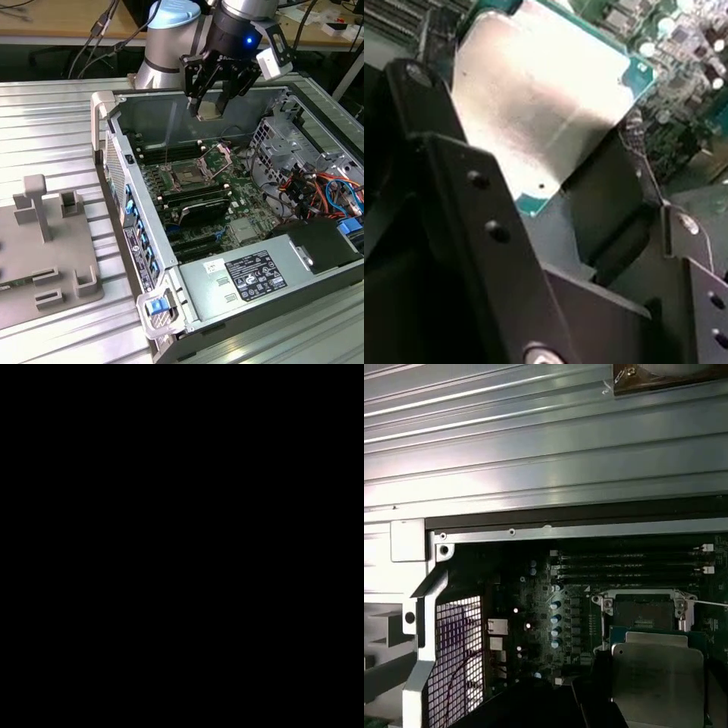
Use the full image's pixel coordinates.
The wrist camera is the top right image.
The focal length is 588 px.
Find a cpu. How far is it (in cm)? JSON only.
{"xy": [547, 105], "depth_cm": 14.9}
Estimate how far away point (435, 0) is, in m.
0.292
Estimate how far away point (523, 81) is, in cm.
14.6
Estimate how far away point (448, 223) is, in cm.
8.2
